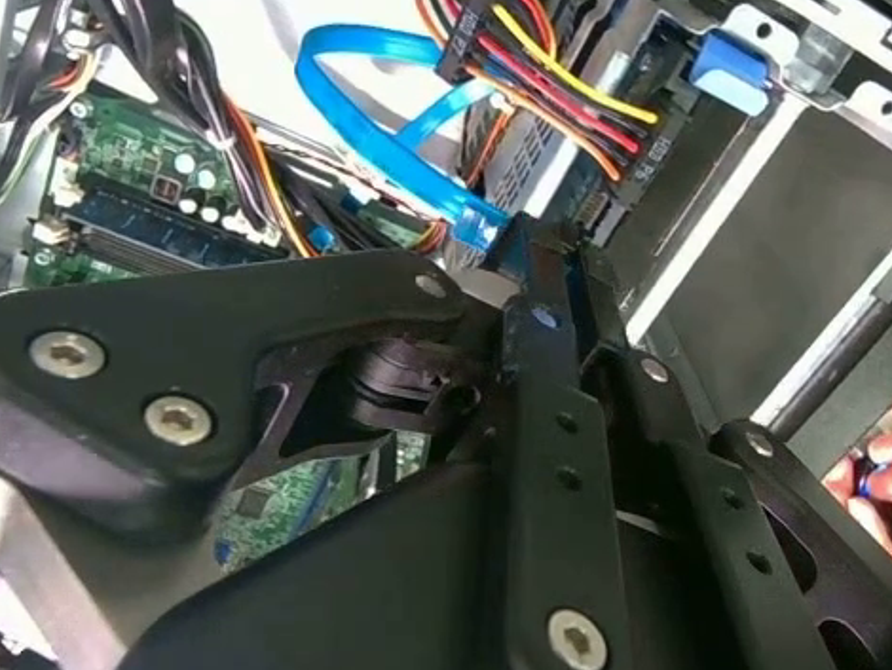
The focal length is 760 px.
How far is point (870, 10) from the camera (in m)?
0.15
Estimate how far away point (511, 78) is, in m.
0.17
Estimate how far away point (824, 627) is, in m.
0.10
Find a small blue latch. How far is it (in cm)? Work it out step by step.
Position in the image: (727, 71)
Edges: (699, 55), (765, 91)
Apparent size = √((765 - 699)² + (91 - 55)²) = 75 px
Real size ≈ 1.6 cm
Distance = focal length × real size / apparent size = 760 × 1.6 / 75 = 16.2 cm
